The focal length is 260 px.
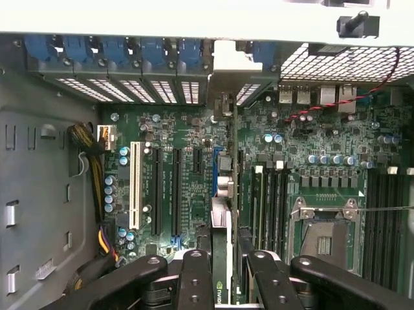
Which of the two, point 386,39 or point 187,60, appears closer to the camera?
point 386,39

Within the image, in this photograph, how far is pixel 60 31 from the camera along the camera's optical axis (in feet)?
0.353

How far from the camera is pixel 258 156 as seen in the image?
0.259 meters

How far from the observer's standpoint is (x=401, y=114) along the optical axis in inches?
10.52

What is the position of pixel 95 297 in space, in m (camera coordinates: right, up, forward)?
(-0.034, -0.043, 0.077)

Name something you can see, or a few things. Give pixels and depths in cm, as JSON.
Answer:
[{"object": "gpu", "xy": [221, 216], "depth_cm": 14.5}, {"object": "empty CPU socket", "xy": [323, 239], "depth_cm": 26.7}]

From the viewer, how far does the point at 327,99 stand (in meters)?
0.234

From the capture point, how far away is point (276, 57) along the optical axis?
14.5 cm

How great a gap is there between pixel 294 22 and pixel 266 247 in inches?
8.55

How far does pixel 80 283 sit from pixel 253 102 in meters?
0.219

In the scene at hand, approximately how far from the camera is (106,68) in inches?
5.85

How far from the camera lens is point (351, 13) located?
0.369 feet

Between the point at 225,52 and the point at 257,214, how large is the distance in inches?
7.33

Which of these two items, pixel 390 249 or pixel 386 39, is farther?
pixel 390 249

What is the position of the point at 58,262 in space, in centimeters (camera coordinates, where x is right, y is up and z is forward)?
(-11.2, -7.9, 19.0)

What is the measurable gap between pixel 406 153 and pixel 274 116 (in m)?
0.152

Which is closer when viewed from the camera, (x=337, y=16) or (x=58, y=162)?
(x=337, y=16)

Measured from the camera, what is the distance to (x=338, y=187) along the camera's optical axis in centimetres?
26.6
